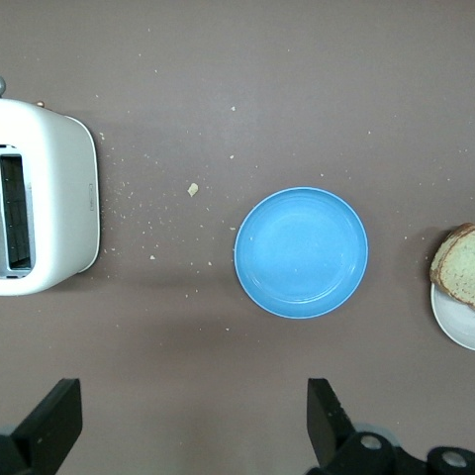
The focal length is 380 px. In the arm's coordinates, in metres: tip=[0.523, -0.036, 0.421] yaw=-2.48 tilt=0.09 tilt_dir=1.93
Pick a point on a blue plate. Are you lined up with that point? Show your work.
Blue plate: pixel (301, 246)
Going straight down, the gripper lands at: (220, 233)
Error right in the picture ≈ 0.122 m
Error up in the picture ≈ -0.023 m
Picture right, in the arm's axes = (cos(yaw), sin(yaw)) = (cos(-2.48), sin(-2.48)) = (-0.789, -0.614)
Picture up, in the arm's axes = (-sin(yaw), cos(yaw)) = (0.614, -0.789)
Move = error right × picture right + error up × picture up = 0.122 × (-0.789, -0.614) + (-0.023) × (0.614, -0.789) = (-0.110, -0.057) m
New position = tip + move = (0.523, -0.036) + (-0.110, -0.057) = (0.413, -0.093) m
Length of the move = √((-0.110)² + (-0.057)²) = 0.124 m
Lined up (within 0.02 m)? 0.124 ≥ 0.02, so no
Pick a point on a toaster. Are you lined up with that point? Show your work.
Toaster: pixel (35, 152)
Going straight down, the gripper lands at: (220, 233)
Error right in the picture ≈ -0.195 m
Error up in the picture ≈ 0.118 m
Picture right, in the arm's axes = (cos(yaw), sin(yaw)) = (cos(-2.48), sin(-2.48)) = (-0.789, -0.614)
Picture up, in the arm's axes = (-sin(yaw), cos(yaw)) = (0.614, -0.789)
Move = error right × picture right + error up × picture up = -0.195 × (-0.789, -0.614) + 0.118 × (0.614, -0.789) = (0.226, 0.027) m
New position = tip + move = (0.523, -0.036) + (0.226, 0.027) = (0.749, -0.009) m
Length of the move = √(0.226² + 0.027²) = 0.228 m
Lined up (within 0.02 m)? 0.228 ≥ 0.02, so no
